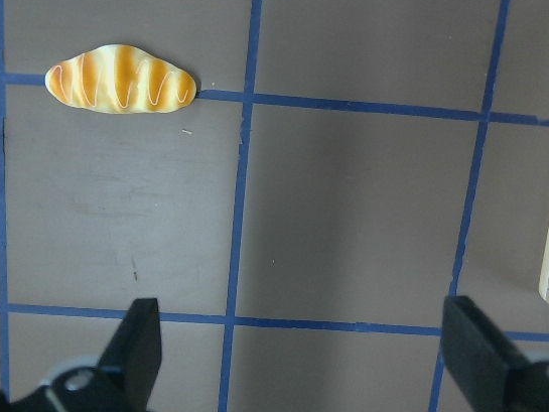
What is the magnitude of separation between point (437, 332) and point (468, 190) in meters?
0.160

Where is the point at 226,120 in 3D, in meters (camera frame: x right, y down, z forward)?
(-0.047, -0.084, 0.460)

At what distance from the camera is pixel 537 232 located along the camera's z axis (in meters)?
0.501

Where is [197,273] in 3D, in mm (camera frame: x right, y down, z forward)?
(-80, 71, 494)

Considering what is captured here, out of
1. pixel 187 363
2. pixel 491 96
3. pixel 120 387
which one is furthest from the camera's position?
pixel 187 363

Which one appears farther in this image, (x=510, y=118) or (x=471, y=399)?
(x=510, y=118)

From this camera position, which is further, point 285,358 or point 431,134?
point 285,358

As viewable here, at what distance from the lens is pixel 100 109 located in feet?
1.403

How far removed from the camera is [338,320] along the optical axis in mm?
514

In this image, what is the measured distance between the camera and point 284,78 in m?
0.453

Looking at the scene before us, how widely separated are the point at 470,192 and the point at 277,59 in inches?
9.42

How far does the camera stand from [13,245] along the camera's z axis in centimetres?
47.8

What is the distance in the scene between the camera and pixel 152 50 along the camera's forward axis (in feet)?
1.448

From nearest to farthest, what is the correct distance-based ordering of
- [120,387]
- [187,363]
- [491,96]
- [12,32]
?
[120,387]
[12,32]
[491,96]
[187,363]

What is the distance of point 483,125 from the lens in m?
0.472

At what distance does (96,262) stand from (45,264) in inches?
2.04

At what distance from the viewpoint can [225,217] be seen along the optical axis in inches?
18.97

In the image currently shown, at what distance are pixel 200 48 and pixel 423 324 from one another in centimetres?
37.1

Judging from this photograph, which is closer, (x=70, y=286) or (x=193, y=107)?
(x=193, y=107)

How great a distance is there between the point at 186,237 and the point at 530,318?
38.4 centimetres

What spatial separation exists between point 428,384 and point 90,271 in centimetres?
39.0

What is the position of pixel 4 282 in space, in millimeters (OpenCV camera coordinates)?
(-280, 80, 487)

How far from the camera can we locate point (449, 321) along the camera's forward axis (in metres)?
0.141
